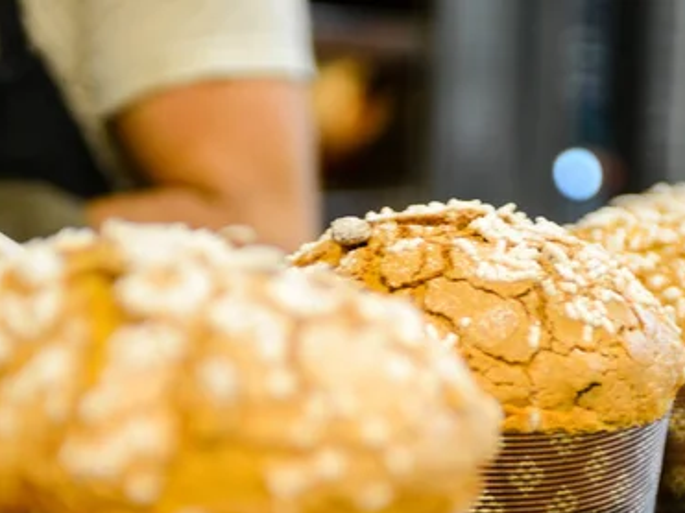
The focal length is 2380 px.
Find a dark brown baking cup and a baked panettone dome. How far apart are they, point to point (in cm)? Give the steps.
Dark brown baking cup: pixel (564, 510), depth: about 109.9 cm
Baked panettone dome: pixel (523, 312), depth: about 109.5 cm
Difference in the image plane: about 9.3 cm
Depth difference = 109.9 - 109.5 = 0.4 cm
Total distance = sqrt(difference in the image plane^2 + depth difference^2) = sqrt(9.3^2 + 0.4^2) = 9.3 cm
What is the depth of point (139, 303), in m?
0.879
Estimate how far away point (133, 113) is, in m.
1.412
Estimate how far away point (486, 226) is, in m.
1.129
